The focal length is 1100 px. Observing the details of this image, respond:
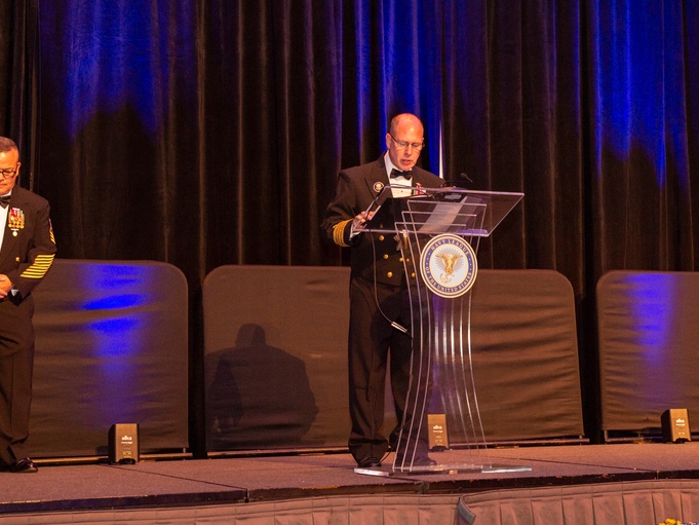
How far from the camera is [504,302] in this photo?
6574 mm

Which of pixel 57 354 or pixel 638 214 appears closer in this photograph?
pixel 57 354

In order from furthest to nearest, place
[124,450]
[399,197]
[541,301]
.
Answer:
[541,301], [124,450], [399,197]

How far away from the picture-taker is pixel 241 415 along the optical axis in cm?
597

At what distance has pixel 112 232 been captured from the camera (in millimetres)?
6277

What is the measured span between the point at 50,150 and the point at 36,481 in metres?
2.21

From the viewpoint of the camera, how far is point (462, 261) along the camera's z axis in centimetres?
424

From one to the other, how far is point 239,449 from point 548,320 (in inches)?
80.7

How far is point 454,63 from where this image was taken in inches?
276

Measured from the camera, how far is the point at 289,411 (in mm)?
6065

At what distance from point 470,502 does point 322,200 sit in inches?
118

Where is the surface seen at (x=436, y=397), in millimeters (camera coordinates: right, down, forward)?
(339, 522, 4255)

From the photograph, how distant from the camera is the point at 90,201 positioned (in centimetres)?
625

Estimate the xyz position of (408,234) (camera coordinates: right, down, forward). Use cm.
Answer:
(23, -11, 422)

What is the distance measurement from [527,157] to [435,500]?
3.60 meters

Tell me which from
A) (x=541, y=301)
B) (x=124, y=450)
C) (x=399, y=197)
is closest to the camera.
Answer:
(x=399, y=197)

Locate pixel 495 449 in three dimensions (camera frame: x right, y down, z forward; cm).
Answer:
(83, 107, 627)

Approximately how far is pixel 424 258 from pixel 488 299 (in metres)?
2.42

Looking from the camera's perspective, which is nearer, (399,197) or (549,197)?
(399,197)

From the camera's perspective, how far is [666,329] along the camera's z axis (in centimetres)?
681

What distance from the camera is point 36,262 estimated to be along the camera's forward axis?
5370 millimetres

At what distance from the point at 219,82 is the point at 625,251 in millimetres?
2922

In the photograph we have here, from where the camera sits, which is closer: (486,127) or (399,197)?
(399,197)
